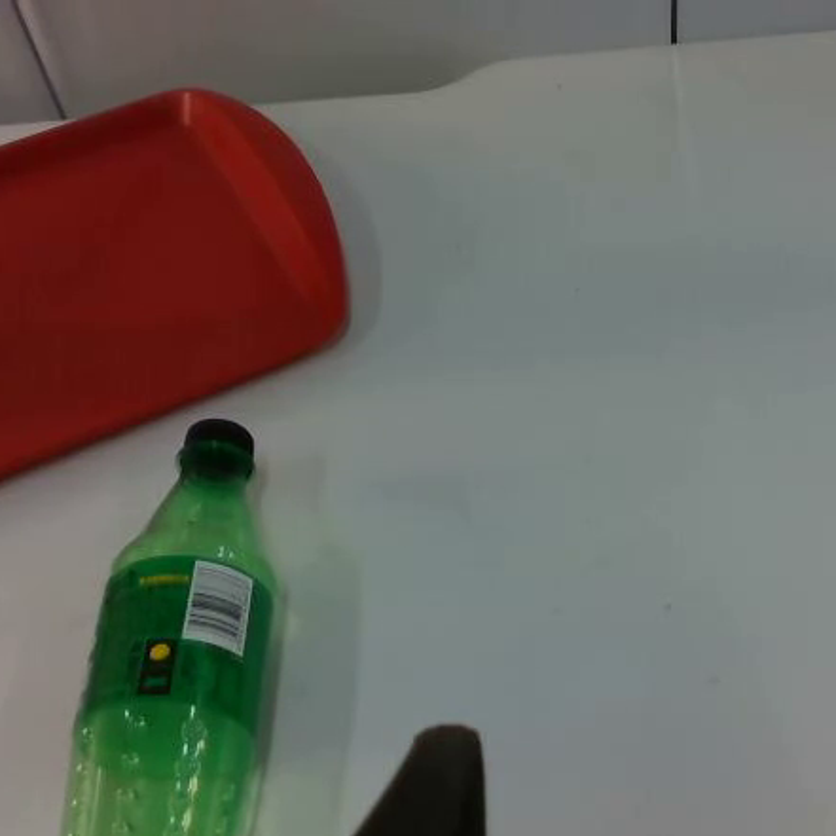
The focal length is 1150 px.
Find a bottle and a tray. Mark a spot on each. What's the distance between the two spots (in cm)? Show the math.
Bottle: pixel (162, 787), depth ≈ 37.8 cm
Tray: pixel (137, 256), depth ≈ 62.8 cm
Gap across the image ≈ 24.1 cm
Depth gap = 62.8 − 37.8 = 25.0 cm
Distance = √(gap across the image² + depth gap²) = √(24.1² + 25.0²) = 34.7 cm
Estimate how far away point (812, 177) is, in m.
0.633
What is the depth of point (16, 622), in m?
0.483
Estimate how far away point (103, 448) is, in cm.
54.3
